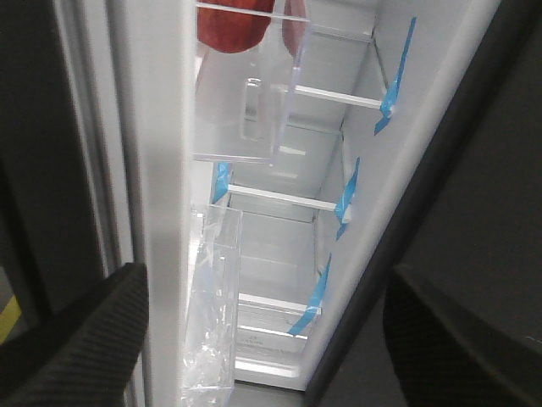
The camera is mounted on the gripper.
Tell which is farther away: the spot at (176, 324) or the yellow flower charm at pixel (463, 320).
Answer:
Not in this picture.
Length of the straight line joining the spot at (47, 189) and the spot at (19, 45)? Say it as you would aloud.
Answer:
Six centimetres.
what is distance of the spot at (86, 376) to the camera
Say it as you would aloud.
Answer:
Eight centimetres.
